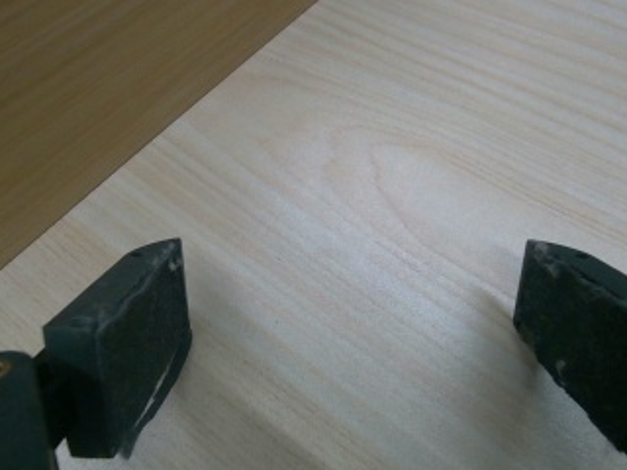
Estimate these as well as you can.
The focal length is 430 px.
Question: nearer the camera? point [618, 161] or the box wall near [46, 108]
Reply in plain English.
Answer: The box wall near [46, 108] is closer to the camera.

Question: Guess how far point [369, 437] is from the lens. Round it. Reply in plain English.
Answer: Somewhere near 4 inches.

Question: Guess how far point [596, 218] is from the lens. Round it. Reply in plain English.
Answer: Estimated at 5 inches.

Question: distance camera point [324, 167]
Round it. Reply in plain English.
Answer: Approximately 5 inches.

